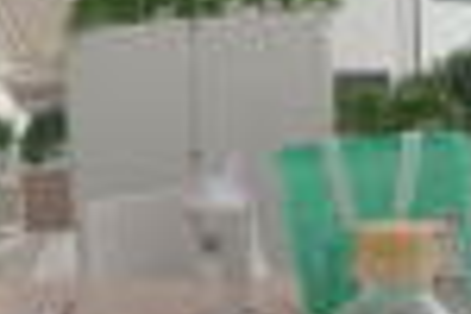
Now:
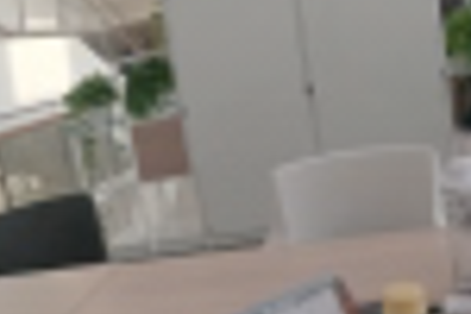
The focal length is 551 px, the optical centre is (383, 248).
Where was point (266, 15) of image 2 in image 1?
[162, 75]
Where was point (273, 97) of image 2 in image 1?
[158, 159]
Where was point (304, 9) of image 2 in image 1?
[199, 72]
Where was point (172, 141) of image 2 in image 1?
[59, 194]
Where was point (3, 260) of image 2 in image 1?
out of view
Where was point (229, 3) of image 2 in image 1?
[128, 58]
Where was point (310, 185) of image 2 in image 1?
[116, 222]
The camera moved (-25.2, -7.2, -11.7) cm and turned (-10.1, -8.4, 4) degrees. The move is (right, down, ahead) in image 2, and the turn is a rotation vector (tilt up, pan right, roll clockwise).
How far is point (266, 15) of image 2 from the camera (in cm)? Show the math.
Match in image 1: (162, 75)
Lens distortion: too large to triangulate
Depth by eye ≈ 286.7 cm
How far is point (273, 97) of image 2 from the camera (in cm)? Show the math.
Match in image 1: (158, 159)
Lens distortion: too large to triangulate
Depth by eye ≈ 302.7 cm
